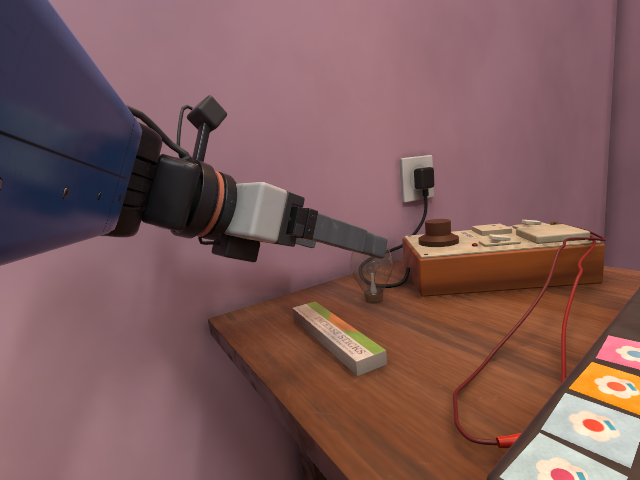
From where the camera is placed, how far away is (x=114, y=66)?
41.1 centimetres

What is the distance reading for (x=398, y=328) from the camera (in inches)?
16.18

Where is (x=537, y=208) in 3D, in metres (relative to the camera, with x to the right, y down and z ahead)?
(0.584, -0.085, 0.950)

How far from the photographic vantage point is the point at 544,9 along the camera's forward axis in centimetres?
86.0

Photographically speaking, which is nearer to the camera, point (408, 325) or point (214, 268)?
point (408, 325)

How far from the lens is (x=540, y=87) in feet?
2.920

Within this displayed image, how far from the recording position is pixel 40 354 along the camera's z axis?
40.5 cm

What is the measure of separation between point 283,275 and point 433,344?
266 mm

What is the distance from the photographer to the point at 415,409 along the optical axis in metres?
0.277

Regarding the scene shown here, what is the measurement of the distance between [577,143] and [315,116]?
0.892 m

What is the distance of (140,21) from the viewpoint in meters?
0.419

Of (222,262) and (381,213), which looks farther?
(381,213)

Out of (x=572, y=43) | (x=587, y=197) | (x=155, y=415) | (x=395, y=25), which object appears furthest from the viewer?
(x=587, y=197)

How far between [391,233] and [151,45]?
47.6 cm

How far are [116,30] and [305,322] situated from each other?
15.97 inches

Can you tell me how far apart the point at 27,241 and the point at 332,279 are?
20.90 inches

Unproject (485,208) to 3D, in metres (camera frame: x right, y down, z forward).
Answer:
(0.386, -0.074, 0.825)

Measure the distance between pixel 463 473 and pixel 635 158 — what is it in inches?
51.48

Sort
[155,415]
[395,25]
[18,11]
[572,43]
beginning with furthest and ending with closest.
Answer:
[572,43]
[395,25]
[155,415]
[18,11]

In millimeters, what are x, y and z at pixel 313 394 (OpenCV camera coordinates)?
(-6, 135, 309)

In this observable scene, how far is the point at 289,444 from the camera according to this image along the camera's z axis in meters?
0.605

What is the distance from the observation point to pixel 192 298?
1.605ft

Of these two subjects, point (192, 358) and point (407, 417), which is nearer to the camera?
point (407, 417)
